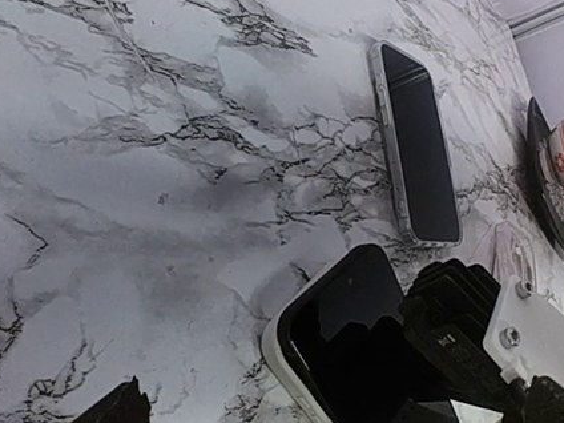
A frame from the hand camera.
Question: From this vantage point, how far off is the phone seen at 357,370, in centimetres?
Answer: ~20.1 cm.

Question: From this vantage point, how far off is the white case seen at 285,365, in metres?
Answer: ~0.185 m.

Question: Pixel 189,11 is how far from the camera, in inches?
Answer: ~8.0 in.

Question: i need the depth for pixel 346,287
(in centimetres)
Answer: ~21.0 cm.

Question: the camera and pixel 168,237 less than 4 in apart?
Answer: No.

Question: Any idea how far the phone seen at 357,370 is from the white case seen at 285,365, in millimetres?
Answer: ~39 mm.

